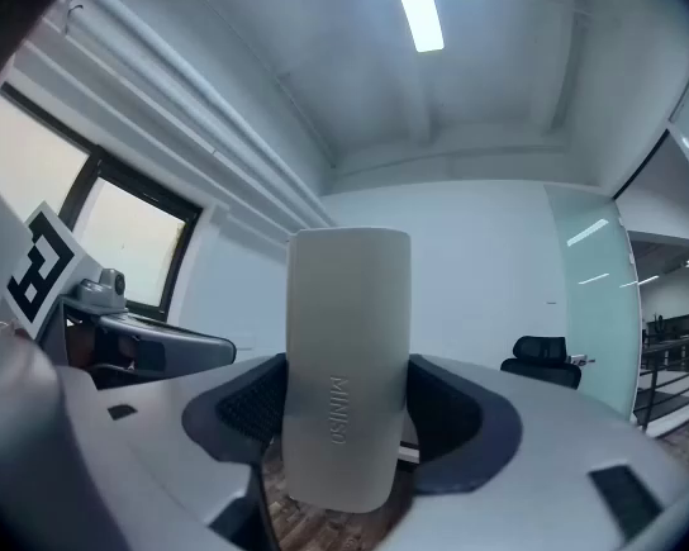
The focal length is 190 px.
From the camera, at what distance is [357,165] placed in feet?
8.00

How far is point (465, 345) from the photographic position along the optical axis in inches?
51.36

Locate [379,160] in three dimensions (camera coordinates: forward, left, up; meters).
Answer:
(2.301, -0.474, 1.547)

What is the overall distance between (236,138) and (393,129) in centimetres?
210.2

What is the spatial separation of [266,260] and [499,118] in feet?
11.03

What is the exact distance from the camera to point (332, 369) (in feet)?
0.27

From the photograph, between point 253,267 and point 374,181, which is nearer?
point 253,267

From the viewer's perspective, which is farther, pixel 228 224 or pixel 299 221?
pixel 299 221

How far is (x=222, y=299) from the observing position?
144.2 centimetres

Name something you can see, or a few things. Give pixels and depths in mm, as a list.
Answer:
- case (343, 365): 82 mm

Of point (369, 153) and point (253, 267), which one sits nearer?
point (253, 267)

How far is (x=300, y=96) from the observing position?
1.77m

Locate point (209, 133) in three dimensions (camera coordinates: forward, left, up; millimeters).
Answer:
(908, 889, 914)

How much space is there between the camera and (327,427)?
8.2 centimetres

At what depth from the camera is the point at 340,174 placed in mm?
2543

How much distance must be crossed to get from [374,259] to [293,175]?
58.04 inches

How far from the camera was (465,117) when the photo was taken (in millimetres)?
1745

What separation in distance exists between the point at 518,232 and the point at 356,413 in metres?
1.97
